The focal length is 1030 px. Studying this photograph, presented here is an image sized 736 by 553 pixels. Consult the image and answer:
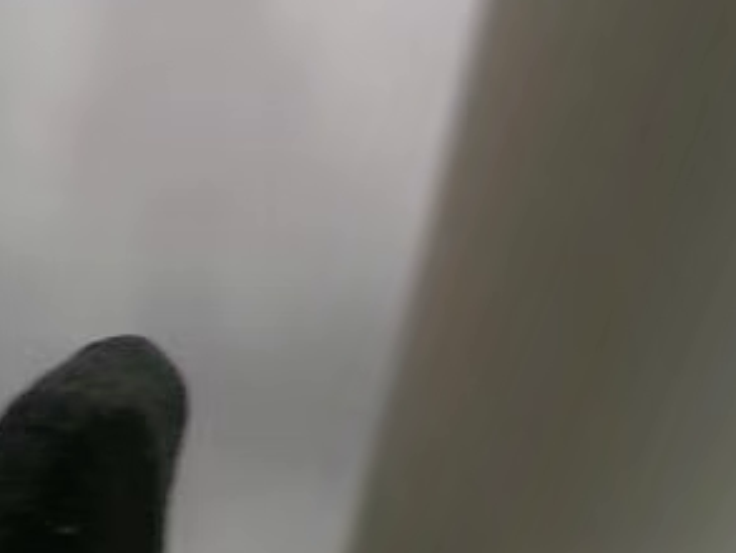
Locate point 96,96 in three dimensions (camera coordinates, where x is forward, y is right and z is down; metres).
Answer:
(0.356, -0.095, -0.063)

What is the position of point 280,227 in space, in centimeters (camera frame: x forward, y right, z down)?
(36.1, -3.1, -1.7)

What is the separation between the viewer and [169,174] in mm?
362

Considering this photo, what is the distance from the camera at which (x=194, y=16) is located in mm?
335

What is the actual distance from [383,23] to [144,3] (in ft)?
0.27

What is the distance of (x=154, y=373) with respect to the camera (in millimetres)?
96

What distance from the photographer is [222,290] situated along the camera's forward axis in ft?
1.24

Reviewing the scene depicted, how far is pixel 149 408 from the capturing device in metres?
0.09

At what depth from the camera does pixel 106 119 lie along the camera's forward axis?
0.36 metres

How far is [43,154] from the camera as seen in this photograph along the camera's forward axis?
14.61 inches

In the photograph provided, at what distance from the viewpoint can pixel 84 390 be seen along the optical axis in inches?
3.39

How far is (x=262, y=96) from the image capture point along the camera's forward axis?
0.34 m

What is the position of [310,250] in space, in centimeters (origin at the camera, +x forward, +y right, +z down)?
(36.2, -2.0, -0.9)
